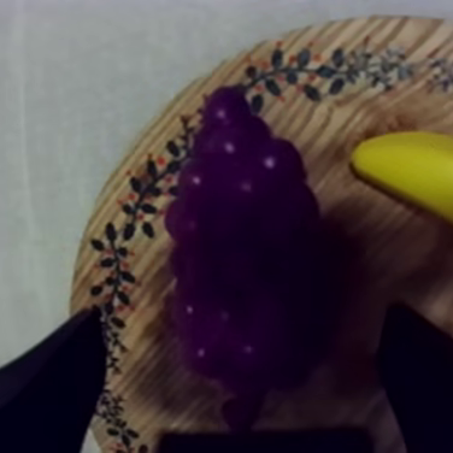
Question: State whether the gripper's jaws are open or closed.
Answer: The jaws are open, with a wide gap between them.

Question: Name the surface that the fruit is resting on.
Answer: a round wooden board with a leafy border

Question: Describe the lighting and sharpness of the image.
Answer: The image is dim and slightly blurry, with the lower part darkest.

Question: Please give distance of the grapes located at (242, 247) from the board located at (428, 69). Answer in meters.
Answer: ~0.105 m

